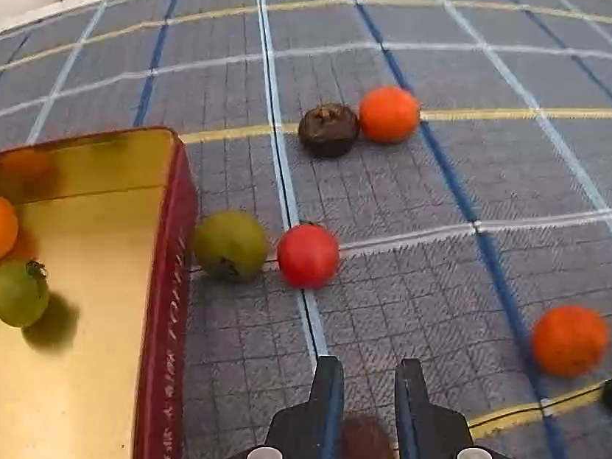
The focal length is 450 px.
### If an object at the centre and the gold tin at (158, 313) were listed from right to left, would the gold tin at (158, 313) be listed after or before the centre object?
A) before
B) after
B

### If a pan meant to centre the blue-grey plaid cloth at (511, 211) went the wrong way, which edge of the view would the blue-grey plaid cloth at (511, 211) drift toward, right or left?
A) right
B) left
A

